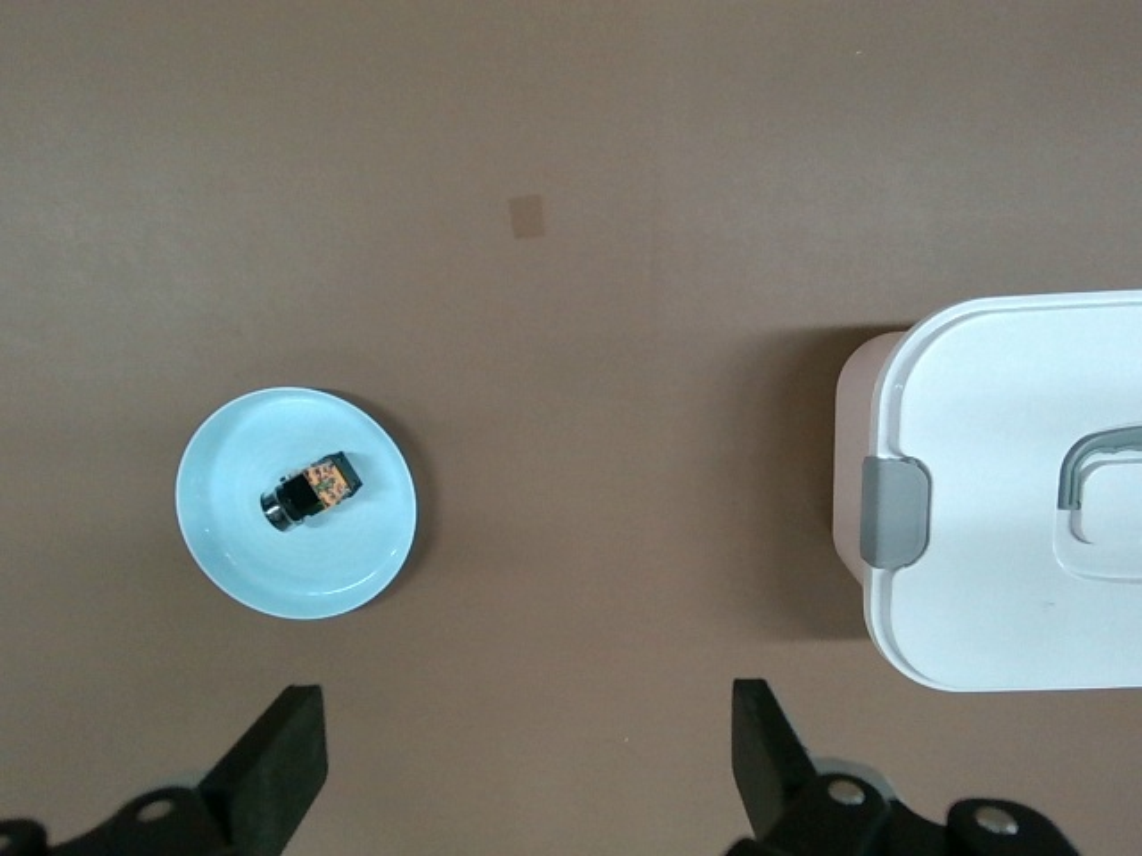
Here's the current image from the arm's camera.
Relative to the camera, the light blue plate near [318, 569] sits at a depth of 559 mm.
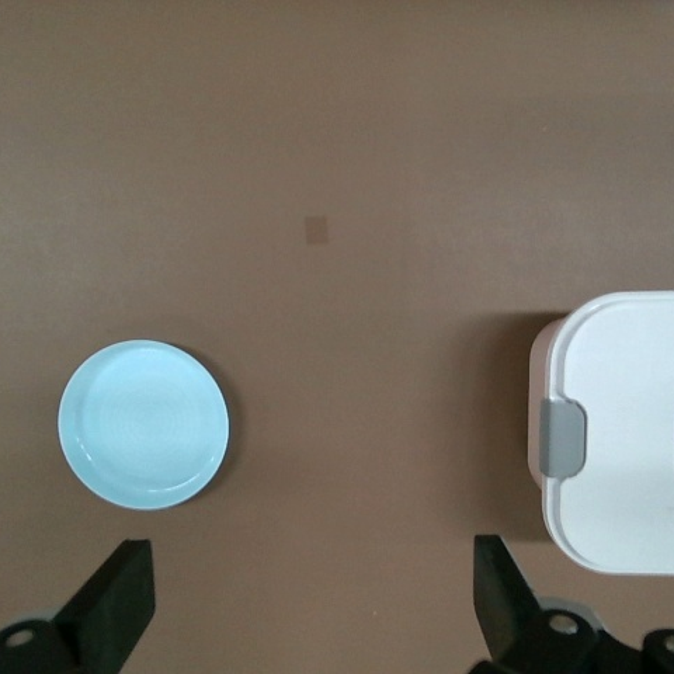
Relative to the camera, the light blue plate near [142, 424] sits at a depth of 604 mm.
